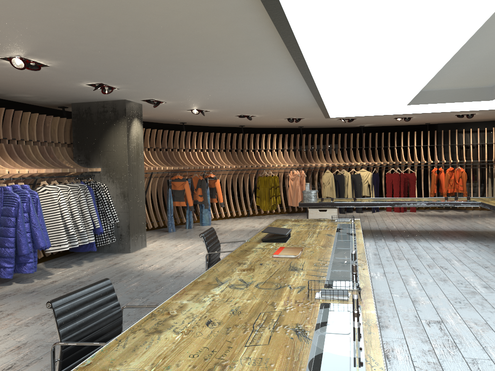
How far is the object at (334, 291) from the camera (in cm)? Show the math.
Edge pixels: (307, 288), (360, 290)
Actual size ~ 30.8 cm
Size in pixels = sqrt((360 - 307)**2 + (290 - 288)**2) = 53 px
Focal length ~ 430 px
Distance from the camera = focal length * actual size / size in pixels = 430 * 30.8 / 53 = 249.9 cm
